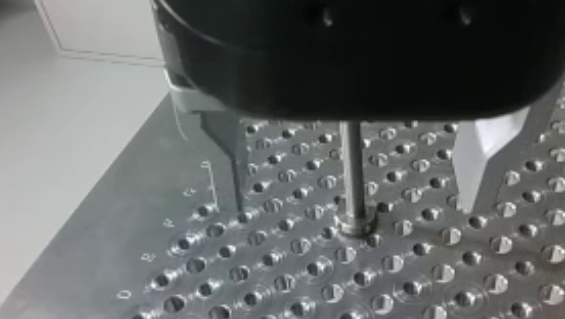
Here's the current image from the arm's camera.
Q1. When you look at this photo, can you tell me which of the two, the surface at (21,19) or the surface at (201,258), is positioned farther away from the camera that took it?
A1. That would be the surface at (21,19).

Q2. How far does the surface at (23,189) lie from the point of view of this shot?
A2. The camera is 138.9 centimeters from the surface at (23,189).

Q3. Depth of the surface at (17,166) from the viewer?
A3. Approximately 145.1 centimeters.

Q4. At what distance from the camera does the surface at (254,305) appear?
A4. It's about 24.7 centimeters away.

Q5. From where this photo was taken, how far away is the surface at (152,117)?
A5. 35.0 centimeters from the camera.

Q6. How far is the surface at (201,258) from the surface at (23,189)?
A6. I'd say 124.1 centimeters.

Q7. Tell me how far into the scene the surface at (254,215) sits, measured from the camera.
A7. I'd estimate 28.3 centimeters.

